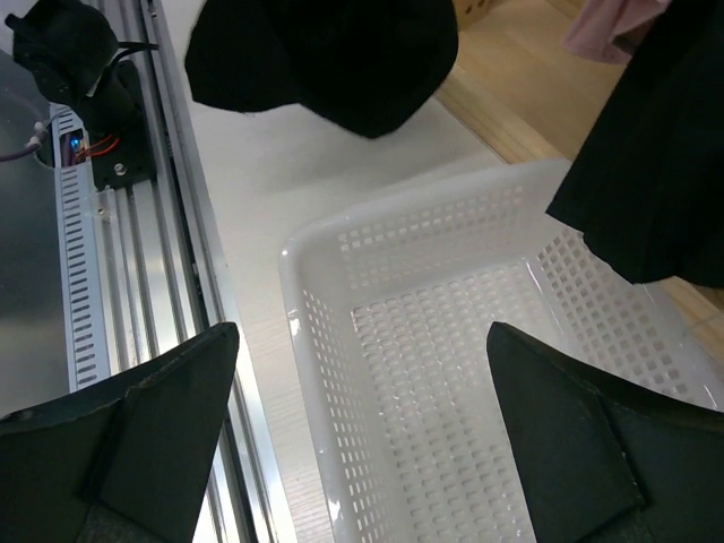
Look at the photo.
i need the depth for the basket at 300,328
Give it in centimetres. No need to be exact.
Roughly 32 centimeters from the viewpoint.
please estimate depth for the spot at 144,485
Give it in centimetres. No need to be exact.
Close to 9 centimeters.
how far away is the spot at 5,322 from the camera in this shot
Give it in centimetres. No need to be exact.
45 centimeters from the camera.
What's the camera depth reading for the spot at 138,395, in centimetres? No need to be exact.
About 9 centimeters.
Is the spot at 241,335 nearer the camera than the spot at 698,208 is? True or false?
false
